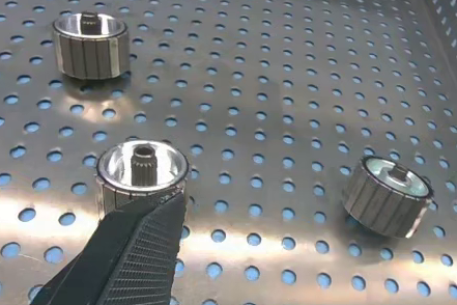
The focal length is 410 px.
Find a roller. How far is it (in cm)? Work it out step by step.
Position in the image: (389, 194)
Edge pixels: (349, 177), (421, 217)
Size in pixels = sqrt((421 - 349)**2 + (217 - 177)**2) = 82 px
True size ~ 3.5 cm
Distance from the camera = focal length * true size / size in pixels = 410 * 3.5 / 82 = 17.5 cm
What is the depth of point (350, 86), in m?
0.261
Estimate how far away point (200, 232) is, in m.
0.175
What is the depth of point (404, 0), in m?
0.355
